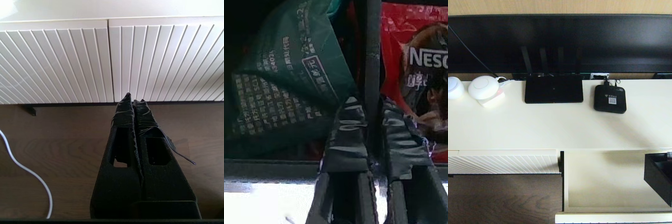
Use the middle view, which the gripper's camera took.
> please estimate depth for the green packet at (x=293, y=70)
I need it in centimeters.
I'd estimate 17.2 cm.
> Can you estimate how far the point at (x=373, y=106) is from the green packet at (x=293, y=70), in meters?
approx 0.043 m
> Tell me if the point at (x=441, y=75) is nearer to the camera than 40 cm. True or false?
True.
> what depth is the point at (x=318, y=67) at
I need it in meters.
Roughly 0.168 m from the viewpoint.
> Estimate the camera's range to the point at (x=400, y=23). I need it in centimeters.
Roughly 20.3 cm.
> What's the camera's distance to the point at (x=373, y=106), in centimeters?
It's 15.5 cm away.
